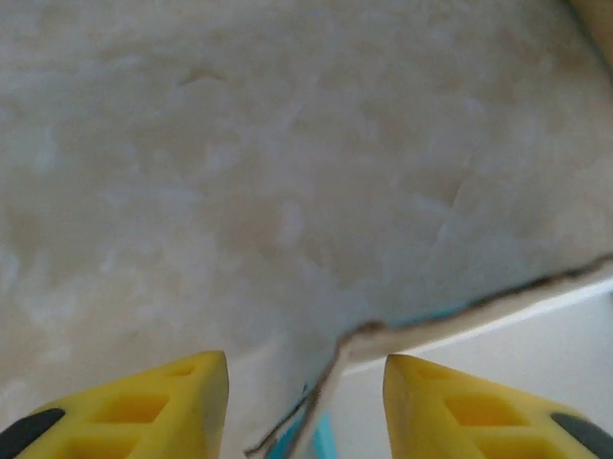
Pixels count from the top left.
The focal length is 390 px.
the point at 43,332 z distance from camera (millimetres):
186
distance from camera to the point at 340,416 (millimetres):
207
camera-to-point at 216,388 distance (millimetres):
76
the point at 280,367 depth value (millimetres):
206
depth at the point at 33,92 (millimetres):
210
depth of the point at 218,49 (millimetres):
239
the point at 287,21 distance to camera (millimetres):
254
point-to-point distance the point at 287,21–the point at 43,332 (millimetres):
230
